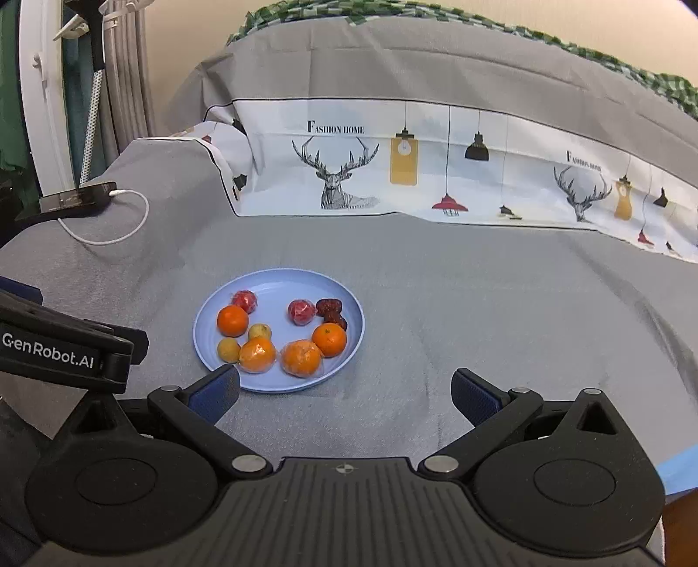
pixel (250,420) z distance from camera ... 28.9 cm
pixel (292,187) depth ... 68.1 cm
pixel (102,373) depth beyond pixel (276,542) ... 4.7 cm
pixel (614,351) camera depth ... 34.5 cm
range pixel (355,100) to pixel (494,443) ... 72.9 cm
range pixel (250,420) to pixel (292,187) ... 52.8 cm
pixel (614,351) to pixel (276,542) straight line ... 50.1 cm
